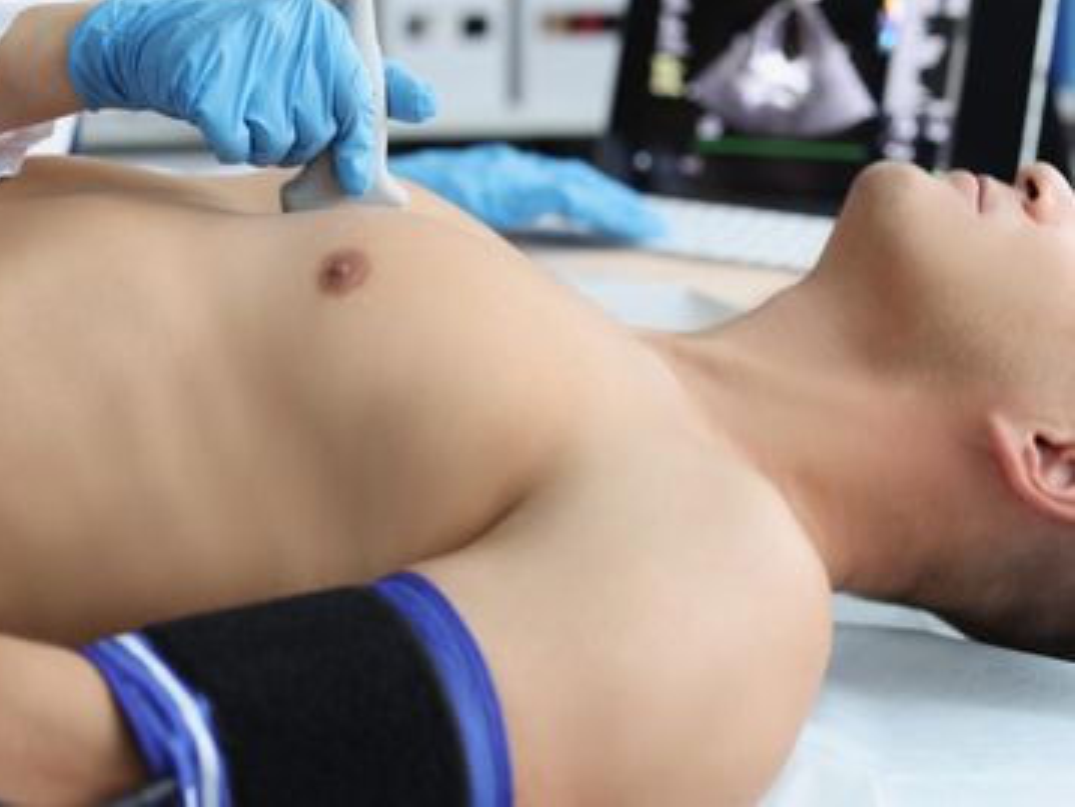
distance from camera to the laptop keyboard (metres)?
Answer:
2.00 m
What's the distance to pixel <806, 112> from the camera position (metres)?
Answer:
2.04 m
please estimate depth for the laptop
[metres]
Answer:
2.04 m
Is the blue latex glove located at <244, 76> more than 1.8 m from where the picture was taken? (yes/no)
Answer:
no
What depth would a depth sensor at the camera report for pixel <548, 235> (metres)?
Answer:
2.01 m
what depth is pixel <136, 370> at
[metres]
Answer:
1.31 m
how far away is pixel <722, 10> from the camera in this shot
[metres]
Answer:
2.10 m
